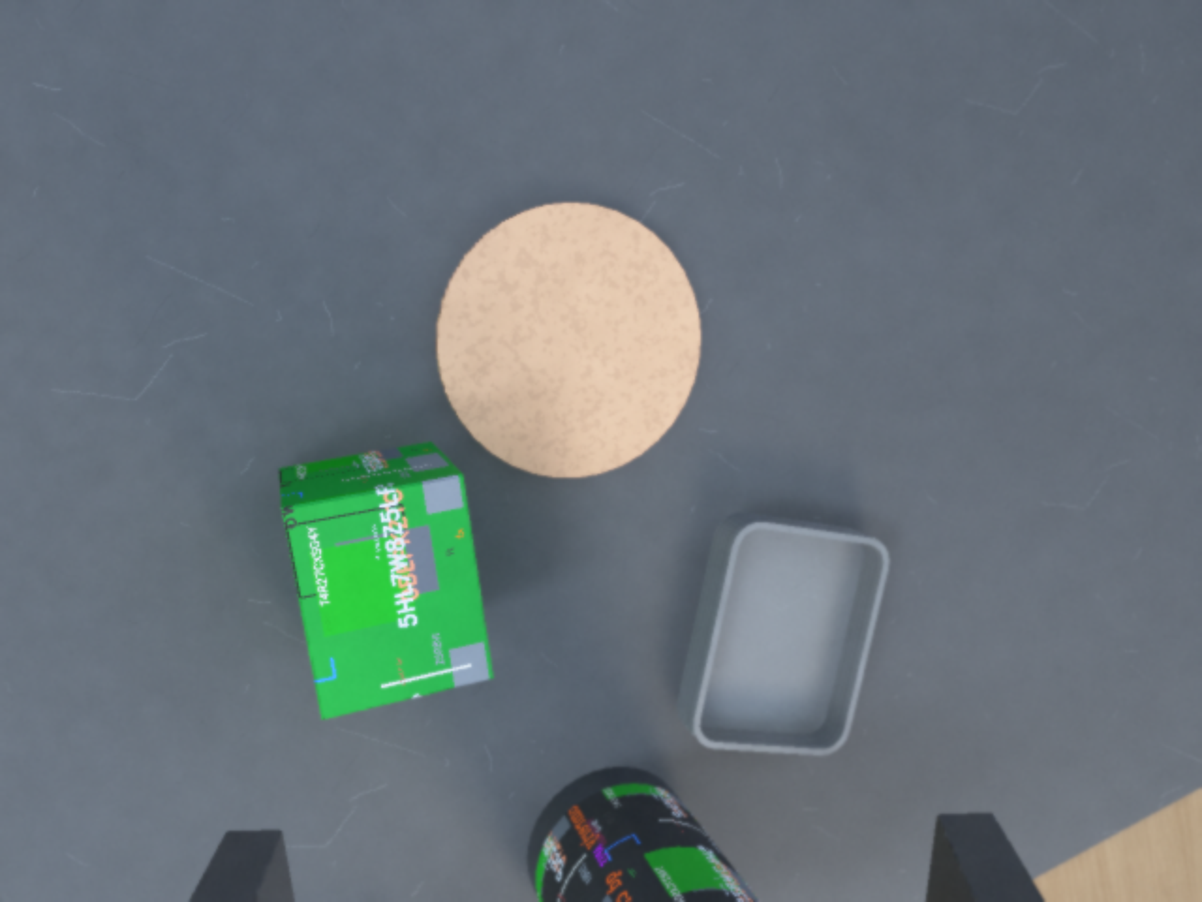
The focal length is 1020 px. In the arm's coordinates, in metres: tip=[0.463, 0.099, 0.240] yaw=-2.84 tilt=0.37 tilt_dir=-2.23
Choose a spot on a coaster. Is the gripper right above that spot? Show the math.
Coaster: pixel (568, 341)
Going straight down, the gripper lands at: (409, 523)
Error right in the image ≈ 0.068 m
Error up in the image ≈ 0.047 m
Image right, in the arm's axes = (cos(yaw), sin(yaw)) = (cos(-2.84), sin(-2.84)) = (-0.955, -0.297)
Image up, in the arm's axes = (-sin(yaw), cos(yaw)) = (0.297, -0.955)
Move = error right × image right + error up × image up = 0.068 × (-0.955, -0.297) + 0.047 × (0.297, -0.955) = (-0.051, -0.065) m
New position = tip + move = (0.463, 0.099) + (-0.051, -0.065) = (0.412, 0.034) m
Length of the move = √((-0.051)² + (-0.065)²) = 0.083 m
Lined up (within 0.02 m)? 0.083 ≥ 0.02, so no
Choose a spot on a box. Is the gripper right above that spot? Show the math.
Box: pixel (385, 575)
Going straight down, the gripper lands at: (409, 523)
Error right in the image ≈ -0.008 m
Error up in the image ≈ -0.015 m
Image right, in the arm's axes = (cos(yaw), sin(yaw)) = (cos(-2.84), sin(-2.84)) = (-0.955, -0.297)
Image up, in the arm's axes = (-sin(yaw), cos(yaw)) = (0.297, -0.955)
Move = error right × image right + error up × image up = -0.008 × (-0.955, -0.297) + (-0.015) × (0.297, -0.955) = (0.003, 0.017) m
New position = tip + move = (0.463, 0.099) + (0.003, 0.017) = (0.466, 0.116) m
Length of the move = √(0.003² + 0.017²) = 0.017 m
Lined up (within 0.02 m)? 0.017 < 0.02, so yes
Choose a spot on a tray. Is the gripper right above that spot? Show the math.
Tray: pixel (782, 636)
Going straight down, the gripper lands at: (409, 523)
Error right in the image ≈ 0.155 m
Error up in the image ≈ -0.078 m
Image right, in the arm's axes = (cos(yaw), sin(yaw)) = (cos(-2.84), sin(-2.84)) = (-0.955, -0.297)
Image up, in the arm's axes = (-sin(yaw), cos(yaw)) = (0.297, -0.955)
Move = error right × image right + error up × image up = 0.155 × (-0.955, -0.297) + (-0.078) × (0.297, -0.955) = (-0.171, 0.028) m
New position = tip + move = (0.463, 0.099) + (-0.171, 0.028) = (0.292, 0.127) m
Length of the move = √((-0.171)² + 0.028²) = 0.173 m
Lined up (within 0.02 m)? 0.173 ≥ 0.02, so no
